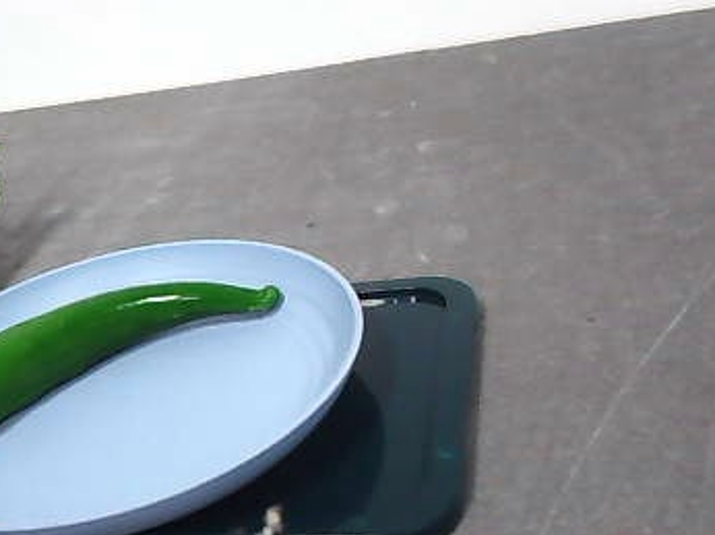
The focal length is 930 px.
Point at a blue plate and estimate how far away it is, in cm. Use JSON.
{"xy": [197, 441], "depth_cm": 34.4}
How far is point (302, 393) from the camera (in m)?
0.349
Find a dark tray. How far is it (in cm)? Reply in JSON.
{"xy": [418, 441], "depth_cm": 32.4}
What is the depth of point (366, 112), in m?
0.618
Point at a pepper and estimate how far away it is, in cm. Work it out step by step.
Pixel: (73, 352)
Edge pixels: (49, 310), (78, 377)
Apparent span = √((78 - 49)² + (377 - 310)²) = 73 px
Physical span ≈ 3.0 cm
Depth = focal length × physical span / apparent span = 930 × 3.0 / 73 = 38.2 cm
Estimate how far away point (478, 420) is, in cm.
33.3
